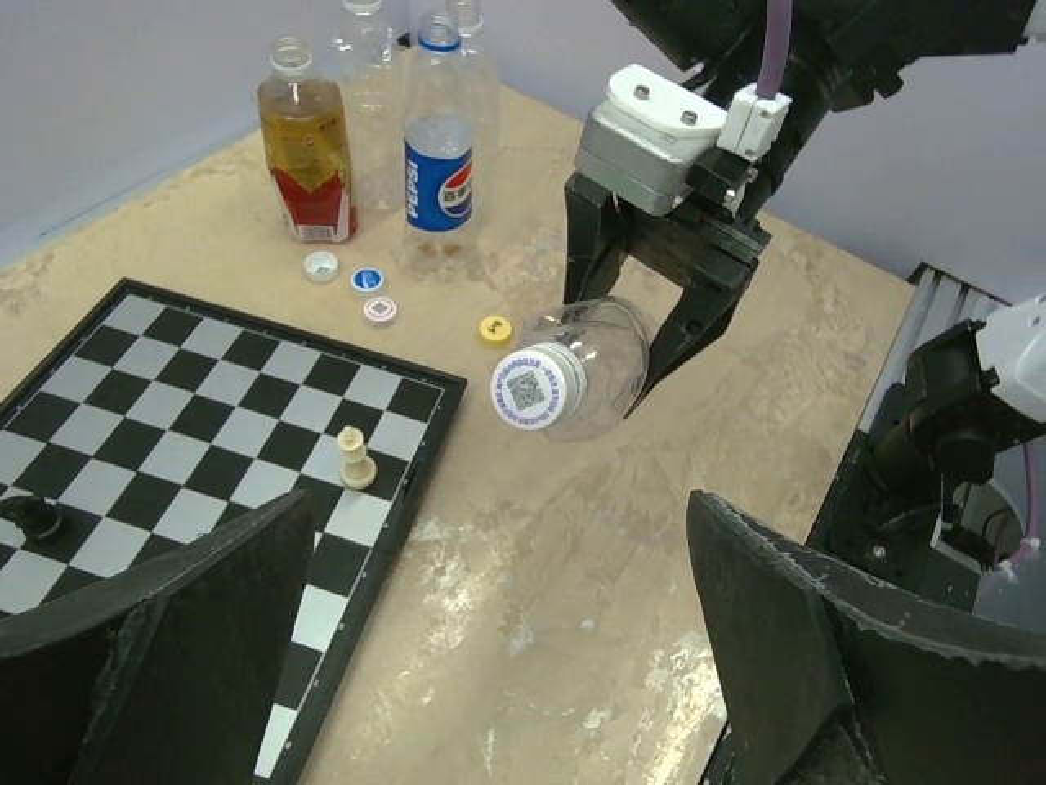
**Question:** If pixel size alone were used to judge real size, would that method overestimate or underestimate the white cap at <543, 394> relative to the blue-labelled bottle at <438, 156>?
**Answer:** overestimate

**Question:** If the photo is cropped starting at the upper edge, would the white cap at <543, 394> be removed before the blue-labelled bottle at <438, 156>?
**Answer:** no

